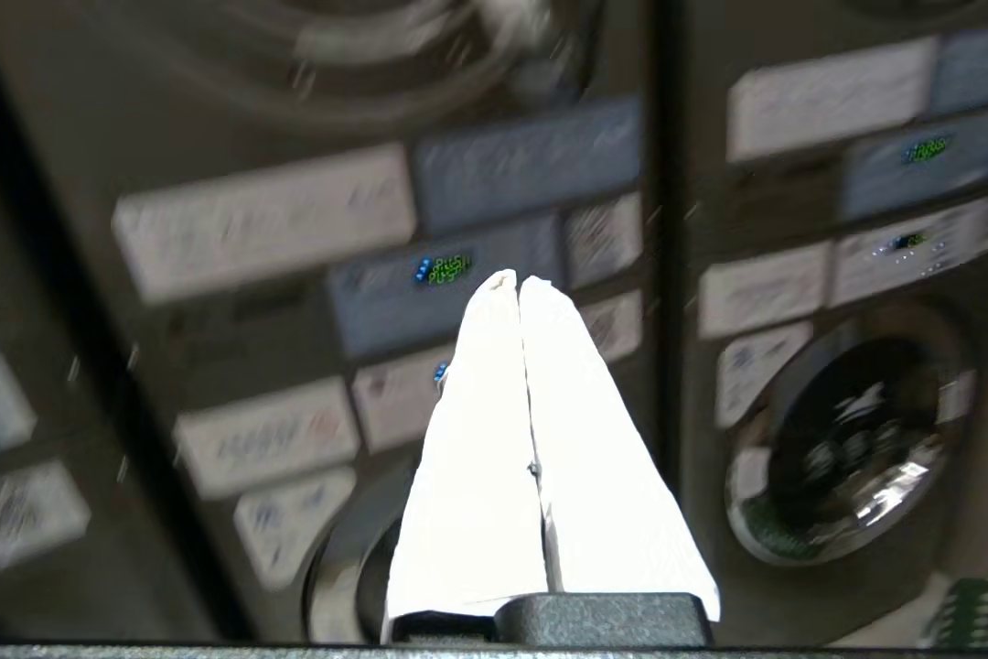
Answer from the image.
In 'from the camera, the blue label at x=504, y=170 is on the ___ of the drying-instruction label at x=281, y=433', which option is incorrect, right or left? left
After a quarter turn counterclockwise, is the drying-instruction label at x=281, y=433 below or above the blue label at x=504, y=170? below
